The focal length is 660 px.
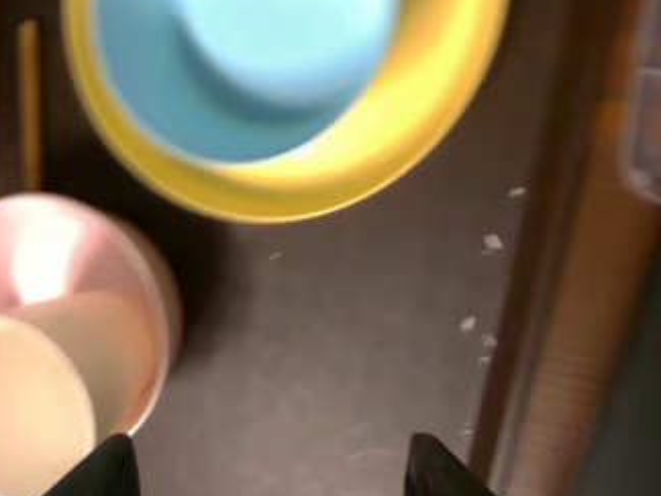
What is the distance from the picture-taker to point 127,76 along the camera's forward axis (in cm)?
25.7

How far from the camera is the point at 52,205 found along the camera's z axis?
26.8cm

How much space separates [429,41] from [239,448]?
0.201m

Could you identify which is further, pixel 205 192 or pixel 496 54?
pixel 205 192

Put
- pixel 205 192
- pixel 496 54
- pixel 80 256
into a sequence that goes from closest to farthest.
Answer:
pixel 496 54, pixel 205 192, pixel 80 256

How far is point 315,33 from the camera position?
271 millimetres

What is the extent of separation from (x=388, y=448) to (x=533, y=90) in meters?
0.161

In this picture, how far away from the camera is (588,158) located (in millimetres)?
259

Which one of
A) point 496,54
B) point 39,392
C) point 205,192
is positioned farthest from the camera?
point 205,192

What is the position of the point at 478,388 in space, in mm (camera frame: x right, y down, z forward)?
(60, 58, 282)

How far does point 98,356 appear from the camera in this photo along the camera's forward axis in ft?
0.817

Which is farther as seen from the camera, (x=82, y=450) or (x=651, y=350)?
(x=651, y=350)

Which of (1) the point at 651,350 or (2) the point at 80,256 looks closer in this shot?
(1) the point at 651,350

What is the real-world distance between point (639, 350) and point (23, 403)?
233 millimetres

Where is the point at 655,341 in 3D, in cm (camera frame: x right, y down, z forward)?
(12.2, 3.5, 26.2)

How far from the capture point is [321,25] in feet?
0.886

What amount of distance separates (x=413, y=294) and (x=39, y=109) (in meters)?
0.202

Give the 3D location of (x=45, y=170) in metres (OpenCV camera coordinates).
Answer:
(-0.144, -0.039, 0.321)

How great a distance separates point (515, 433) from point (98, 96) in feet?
0.753

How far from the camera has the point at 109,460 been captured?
0.089 meters

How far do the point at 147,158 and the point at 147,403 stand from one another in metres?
0.106

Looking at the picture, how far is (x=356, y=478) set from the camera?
0.991 feet

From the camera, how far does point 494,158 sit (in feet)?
0.876
